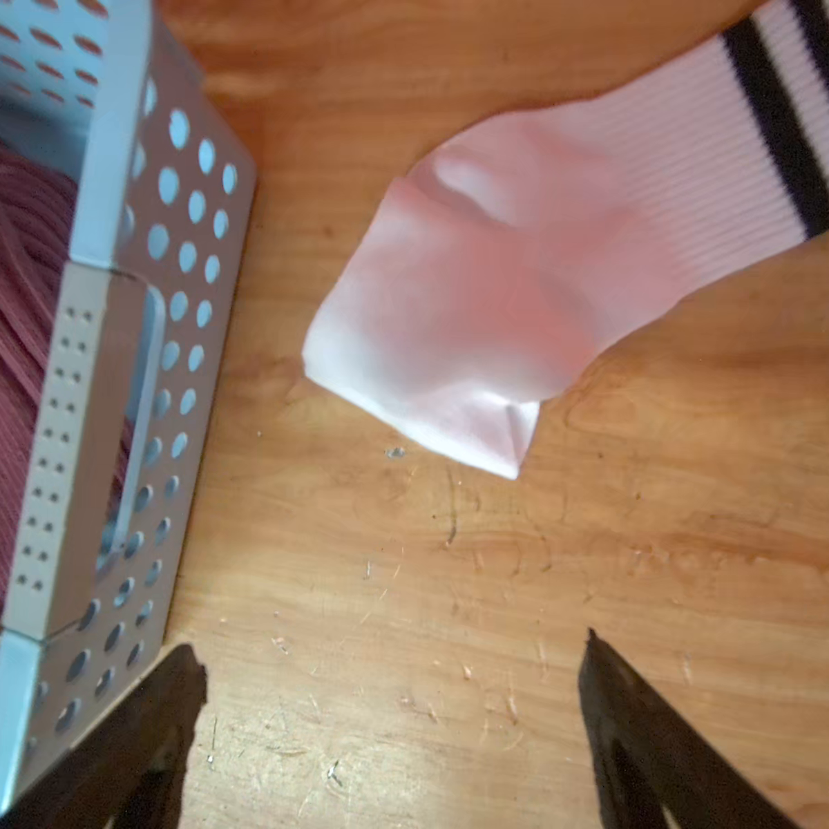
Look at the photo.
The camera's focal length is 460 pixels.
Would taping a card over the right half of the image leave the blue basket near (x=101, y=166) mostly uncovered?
yes
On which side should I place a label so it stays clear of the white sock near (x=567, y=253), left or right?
left
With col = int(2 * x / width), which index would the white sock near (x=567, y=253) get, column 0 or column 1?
column 1
